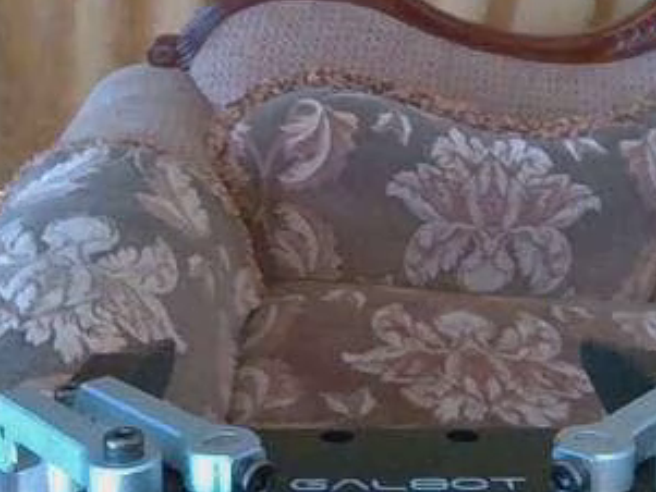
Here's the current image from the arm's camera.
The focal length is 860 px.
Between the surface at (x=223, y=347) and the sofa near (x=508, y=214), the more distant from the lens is the sofa near (x=508, y=214).
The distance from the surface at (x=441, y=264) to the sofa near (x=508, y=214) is 12.3cm.
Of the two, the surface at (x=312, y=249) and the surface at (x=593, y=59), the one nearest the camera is the surface at (x=312, y=249).
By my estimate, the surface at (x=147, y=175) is 107.1cm from the camera.
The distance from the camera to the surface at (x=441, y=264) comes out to 124.2cm.
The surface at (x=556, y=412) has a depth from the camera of 102.3cm.
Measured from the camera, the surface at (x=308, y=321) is 114.7cm away.
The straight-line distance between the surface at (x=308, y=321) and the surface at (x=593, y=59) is 69.1cm.
